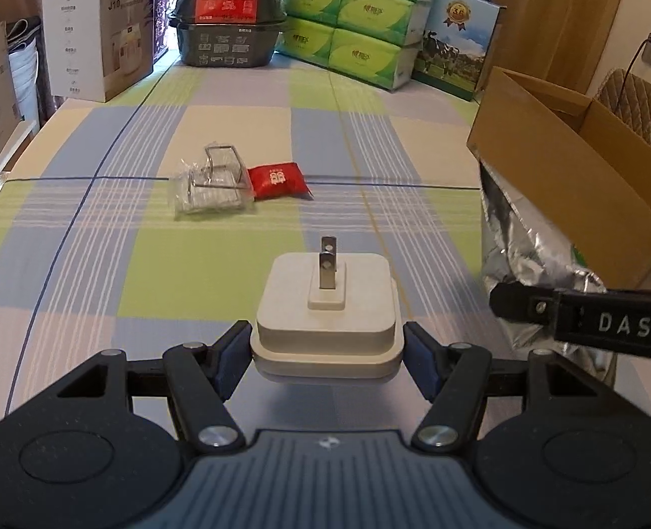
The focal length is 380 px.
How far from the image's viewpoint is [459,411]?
7.0 centimetres

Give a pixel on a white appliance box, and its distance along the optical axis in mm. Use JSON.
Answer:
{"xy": [100, 33], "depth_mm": 367}

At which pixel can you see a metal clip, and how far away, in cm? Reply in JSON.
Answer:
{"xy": [213, 187], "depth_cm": 32.5}

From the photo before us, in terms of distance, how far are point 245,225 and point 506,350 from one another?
0.247m

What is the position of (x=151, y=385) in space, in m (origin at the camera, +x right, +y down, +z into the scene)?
(-0.047, 0.034, 0.091)

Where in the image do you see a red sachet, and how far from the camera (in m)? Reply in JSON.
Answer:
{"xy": [278, 179], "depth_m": 0.354}

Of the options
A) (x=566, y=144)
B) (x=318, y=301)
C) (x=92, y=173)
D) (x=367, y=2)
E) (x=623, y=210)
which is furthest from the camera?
(x=367, y=2)

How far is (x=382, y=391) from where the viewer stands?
0.780 feet

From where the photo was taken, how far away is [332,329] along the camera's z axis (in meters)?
0.126

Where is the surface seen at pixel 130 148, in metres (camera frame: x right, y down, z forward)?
(-0.228, -0.131, 0.381)

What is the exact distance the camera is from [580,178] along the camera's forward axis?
28.9cm

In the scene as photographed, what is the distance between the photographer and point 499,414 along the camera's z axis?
0.752 ft

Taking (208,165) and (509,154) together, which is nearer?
(208,165)

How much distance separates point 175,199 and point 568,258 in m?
0.326

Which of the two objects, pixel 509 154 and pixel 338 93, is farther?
pixel 338 93

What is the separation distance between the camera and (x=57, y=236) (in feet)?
0.913

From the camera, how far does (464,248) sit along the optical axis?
0.353 m

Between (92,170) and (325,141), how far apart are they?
28.1 cm

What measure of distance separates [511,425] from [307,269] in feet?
0.348

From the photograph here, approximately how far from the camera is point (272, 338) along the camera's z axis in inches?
5.03

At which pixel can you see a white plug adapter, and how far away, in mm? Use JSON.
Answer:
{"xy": [326, 315], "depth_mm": 131}
